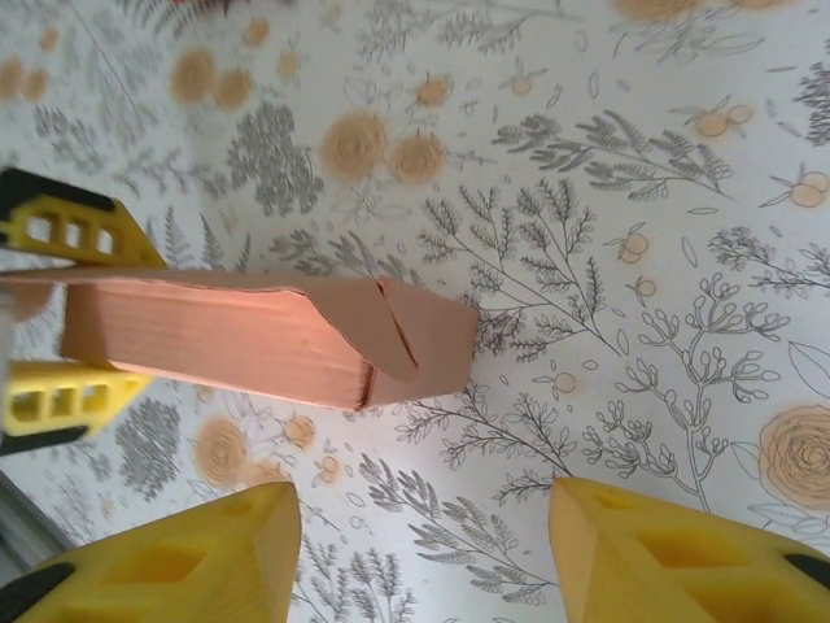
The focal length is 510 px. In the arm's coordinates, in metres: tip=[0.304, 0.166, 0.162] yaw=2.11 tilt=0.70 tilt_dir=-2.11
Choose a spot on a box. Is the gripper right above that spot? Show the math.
Box: pixel (260, 338)
Where the gripper would land: (543, 437)
Error right in the picture ≈ -0.075 m
Error up in the picture ≈ 0.039 m
Picture right, in the arm's axes = (cos(yaw), sin(yaw)) = (cos(2.11), sin(2.11)) = (-0.513, 0.858)
Picture up, in the arm's axes = (-sin(yaw), cos(yaw)) = (-0.858, -0.513)
Move = error right · picture right + error up · picture up = -0.075 · (-0.513, 0.858) + 0.039 · (-0.858, -0.513) = (0.005, -0.084) m
Target = tip + move = (0.304, 0.166) + (0.005, -0.084) = (0.309, 0.082) m
Length of the move = √(0.005² + (-0.084)²) = 0.084 m
Lined up (within 0.02 m)? 0.084 ≥ 0.02, so no
